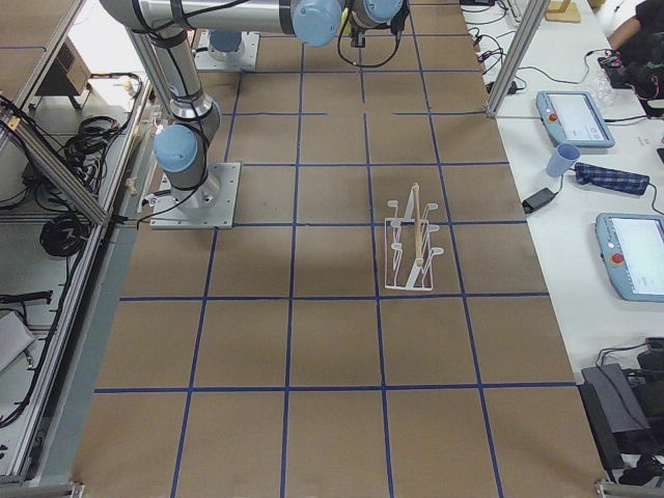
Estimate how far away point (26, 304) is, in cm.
175.5
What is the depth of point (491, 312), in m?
1.036
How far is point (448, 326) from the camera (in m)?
1.022
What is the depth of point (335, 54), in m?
1.601
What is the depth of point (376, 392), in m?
0.939
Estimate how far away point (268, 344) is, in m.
1.002
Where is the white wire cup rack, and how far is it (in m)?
(407, 238), 1.146 m
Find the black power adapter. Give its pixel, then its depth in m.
(529, 204), 1.279 m
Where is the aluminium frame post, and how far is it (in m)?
(525, 42), 1.147 m
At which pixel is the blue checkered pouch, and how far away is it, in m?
(585, 173), 1.330 m
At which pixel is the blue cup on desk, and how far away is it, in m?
(565, 154), 1.315 m
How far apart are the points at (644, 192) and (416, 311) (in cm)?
95.5
